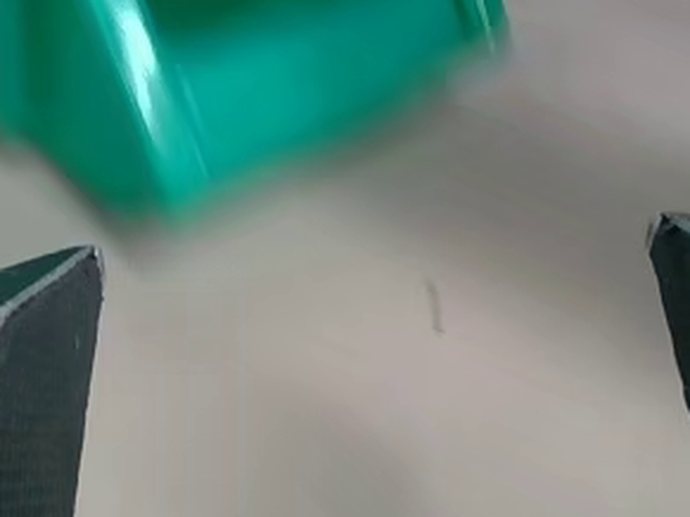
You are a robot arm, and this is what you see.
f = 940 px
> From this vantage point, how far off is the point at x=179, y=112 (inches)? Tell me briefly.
The range from the camera to the point at x=179, y=112 is 7.1in.
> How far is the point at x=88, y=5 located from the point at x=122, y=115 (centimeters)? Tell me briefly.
The actual distance between the point at x=88, y=5 and the point at x=122, y=115 is close to 2.1cm.
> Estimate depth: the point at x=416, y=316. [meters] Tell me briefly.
Along the camera's viewing axis, the point at x=416, y=316 is 0.187m out.
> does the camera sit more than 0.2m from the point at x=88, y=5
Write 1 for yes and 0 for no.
0
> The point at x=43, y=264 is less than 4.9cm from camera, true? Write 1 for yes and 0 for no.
0
